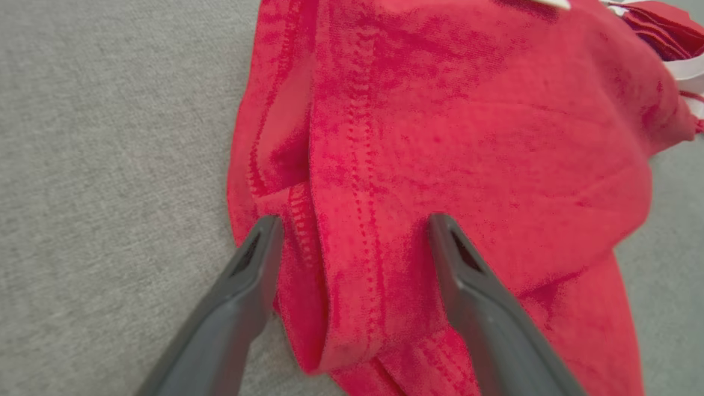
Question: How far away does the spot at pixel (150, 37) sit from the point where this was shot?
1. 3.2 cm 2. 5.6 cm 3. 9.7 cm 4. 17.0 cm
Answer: 4

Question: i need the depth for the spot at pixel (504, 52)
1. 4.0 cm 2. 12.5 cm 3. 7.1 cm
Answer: 2

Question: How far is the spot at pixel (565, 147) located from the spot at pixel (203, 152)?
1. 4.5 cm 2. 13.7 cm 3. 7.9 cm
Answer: 2

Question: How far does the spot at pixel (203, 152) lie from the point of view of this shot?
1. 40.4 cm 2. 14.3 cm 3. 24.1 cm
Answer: 2

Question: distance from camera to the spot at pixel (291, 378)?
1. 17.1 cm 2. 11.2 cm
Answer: 2

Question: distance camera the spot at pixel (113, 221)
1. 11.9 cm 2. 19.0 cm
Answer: 1

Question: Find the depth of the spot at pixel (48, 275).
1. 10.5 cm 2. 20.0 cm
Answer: 1

